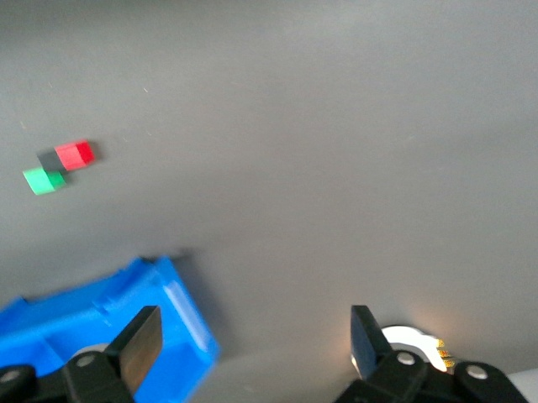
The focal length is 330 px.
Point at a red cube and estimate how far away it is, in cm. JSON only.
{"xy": [76, 155], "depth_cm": 52.7}
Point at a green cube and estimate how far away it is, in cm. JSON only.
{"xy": [44, 182], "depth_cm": 54.2}
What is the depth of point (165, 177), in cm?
58.3
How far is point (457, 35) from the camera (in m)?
0.51
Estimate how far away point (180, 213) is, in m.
0.61
